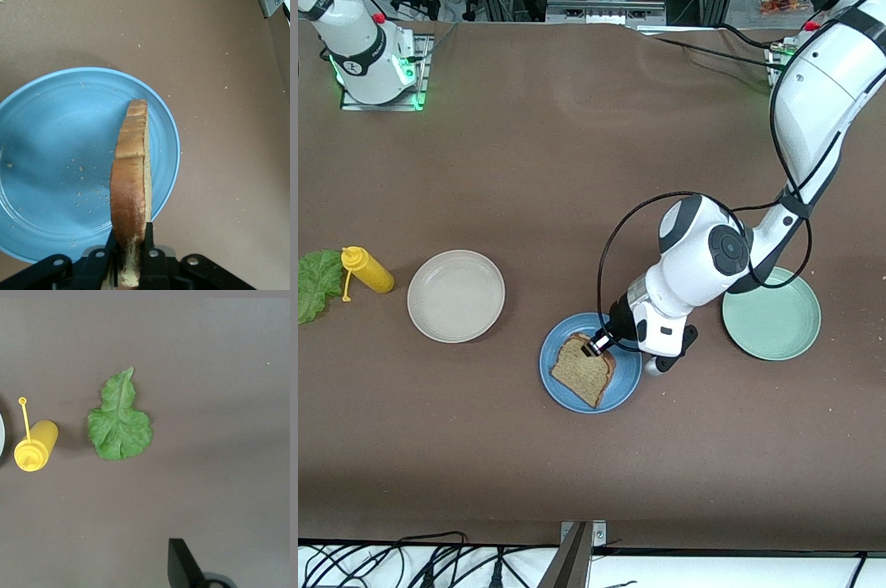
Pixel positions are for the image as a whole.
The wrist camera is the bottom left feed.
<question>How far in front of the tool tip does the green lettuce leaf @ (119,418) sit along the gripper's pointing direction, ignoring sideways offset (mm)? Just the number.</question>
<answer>367</answer>
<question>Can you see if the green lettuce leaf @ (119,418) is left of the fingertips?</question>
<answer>No</answer>
